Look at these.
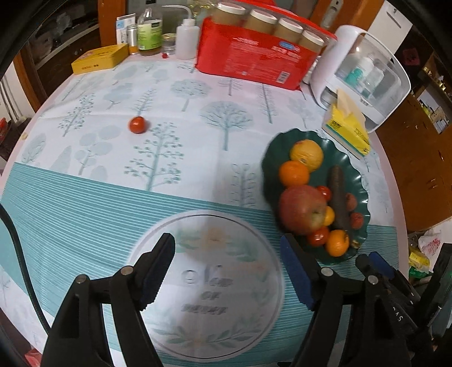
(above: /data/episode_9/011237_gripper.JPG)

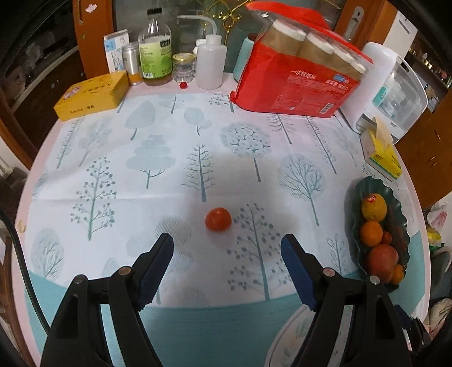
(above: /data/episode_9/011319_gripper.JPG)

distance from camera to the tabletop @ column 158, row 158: 245mm
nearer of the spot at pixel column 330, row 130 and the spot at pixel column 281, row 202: the spot at pixel column 281, row 202
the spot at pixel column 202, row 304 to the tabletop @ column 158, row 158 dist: 208mm
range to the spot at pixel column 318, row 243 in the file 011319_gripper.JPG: 220mm
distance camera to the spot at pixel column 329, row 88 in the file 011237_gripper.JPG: 339mm
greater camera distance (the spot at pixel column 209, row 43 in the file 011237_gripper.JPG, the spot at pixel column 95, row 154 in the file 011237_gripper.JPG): the spot at pixel column 209, row 43 in the file 011237_gripper.JPG
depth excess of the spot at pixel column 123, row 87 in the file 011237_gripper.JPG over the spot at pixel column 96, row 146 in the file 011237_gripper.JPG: 69mm
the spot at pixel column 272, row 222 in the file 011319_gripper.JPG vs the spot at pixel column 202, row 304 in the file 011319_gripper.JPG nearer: the spot at pixel column 202, row 304 in the file 011319_gripper.JPG
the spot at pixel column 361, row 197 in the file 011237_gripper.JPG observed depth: 270mm
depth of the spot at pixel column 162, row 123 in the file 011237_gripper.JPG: 268mm
